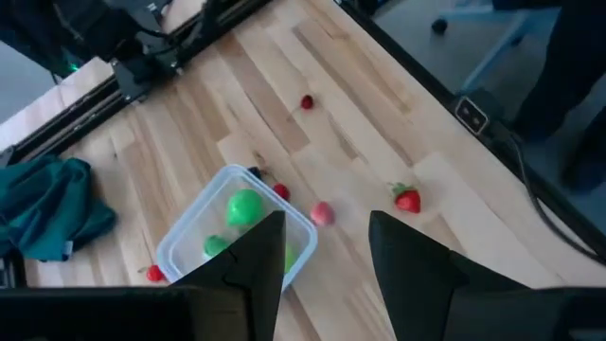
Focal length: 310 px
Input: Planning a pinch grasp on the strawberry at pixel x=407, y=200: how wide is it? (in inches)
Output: Probably around 1.4 in.
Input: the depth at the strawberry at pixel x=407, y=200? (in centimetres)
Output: Maybe 38.8 cm.
